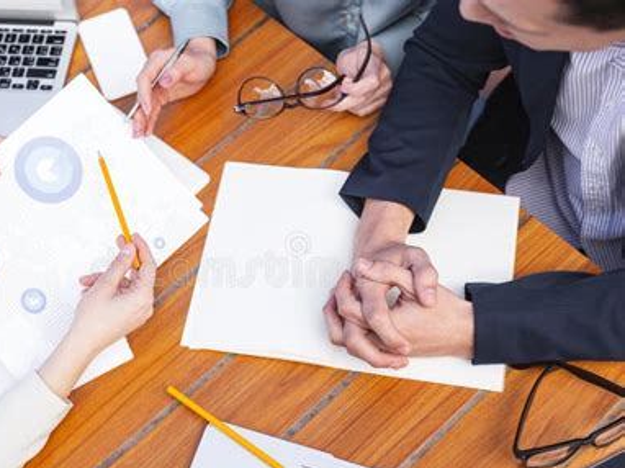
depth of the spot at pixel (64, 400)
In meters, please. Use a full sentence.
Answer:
The estimated depth of the spot at pixel (64, 400) from the camera is 1.24m.
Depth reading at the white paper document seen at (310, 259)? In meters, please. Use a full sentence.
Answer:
Seen from the camera, the white paper document seen at (310, 259) lies at a depth of 1.31m.
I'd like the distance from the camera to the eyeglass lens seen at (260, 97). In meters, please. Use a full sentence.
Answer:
The z-distance from the camera to the eyeglass lens seen at (260, 97) is 1.40m.
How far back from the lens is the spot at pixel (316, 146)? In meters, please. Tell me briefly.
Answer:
The spot at pixel (316, 146) is at a depth of 1.38m.
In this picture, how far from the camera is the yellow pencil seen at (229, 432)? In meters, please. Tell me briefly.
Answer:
The yellow pencil seen at (229, 432) sits 1.23m from the camera.
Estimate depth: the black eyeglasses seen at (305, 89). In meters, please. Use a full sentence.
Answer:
From the viewpoint of this photo, the black eyeglasses seen at (305, 89) are 1.40m away.
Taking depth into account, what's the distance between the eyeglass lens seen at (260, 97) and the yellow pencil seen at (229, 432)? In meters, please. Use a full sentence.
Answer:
Taking depth into account, the eyeglass lens seen at (260, 97) and the yellow pencil seen at (229, 432) are 0.39m apart.
